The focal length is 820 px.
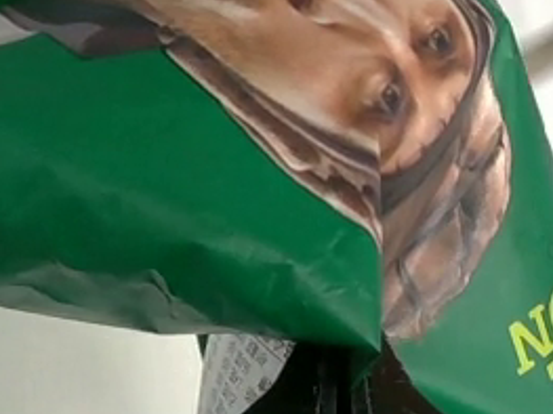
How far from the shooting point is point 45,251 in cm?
10.4

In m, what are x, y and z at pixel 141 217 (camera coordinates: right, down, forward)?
(-0.016, 0.001, 0.103)

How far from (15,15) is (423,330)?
8.3cm

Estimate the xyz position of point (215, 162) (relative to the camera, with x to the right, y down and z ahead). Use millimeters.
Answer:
(-8, -6, 108)

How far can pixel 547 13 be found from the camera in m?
0.845

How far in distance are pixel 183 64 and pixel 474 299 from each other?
0.243 ft

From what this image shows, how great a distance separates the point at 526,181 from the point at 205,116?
0.276 feet

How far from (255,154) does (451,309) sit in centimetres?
6.0

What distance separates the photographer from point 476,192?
6.06 inches

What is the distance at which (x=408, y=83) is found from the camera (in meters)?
0.133

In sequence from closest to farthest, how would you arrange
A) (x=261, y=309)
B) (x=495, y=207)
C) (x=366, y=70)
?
(x=261, y=309) → (x=366, y=70) → (x=495, y=207)

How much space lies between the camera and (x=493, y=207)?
159 millimetres

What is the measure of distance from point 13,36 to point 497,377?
0.345ft

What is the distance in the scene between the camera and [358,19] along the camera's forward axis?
0.431 ft

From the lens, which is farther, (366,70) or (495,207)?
(495,207)

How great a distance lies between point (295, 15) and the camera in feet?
0.415

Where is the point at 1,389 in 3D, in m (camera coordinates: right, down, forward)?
(-0.117, 0.078, 0.359)

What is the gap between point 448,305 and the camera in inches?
5.92

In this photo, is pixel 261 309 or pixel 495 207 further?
pixel 495 207

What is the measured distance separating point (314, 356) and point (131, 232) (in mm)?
35

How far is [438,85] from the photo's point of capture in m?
0.140

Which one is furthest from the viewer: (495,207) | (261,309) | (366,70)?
(495,207)
